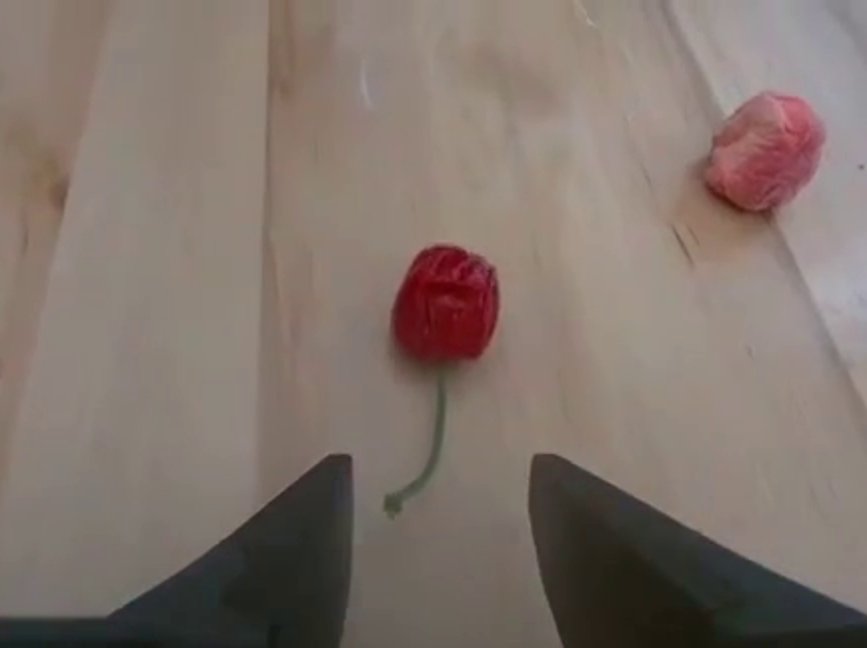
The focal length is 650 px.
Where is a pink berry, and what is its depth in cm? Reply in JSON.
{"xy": [765, 149], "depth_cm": 16.6}
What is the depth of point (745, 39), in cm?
22.2
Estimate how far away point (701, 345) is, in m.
0.153
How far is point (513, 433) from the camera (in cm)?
13.6
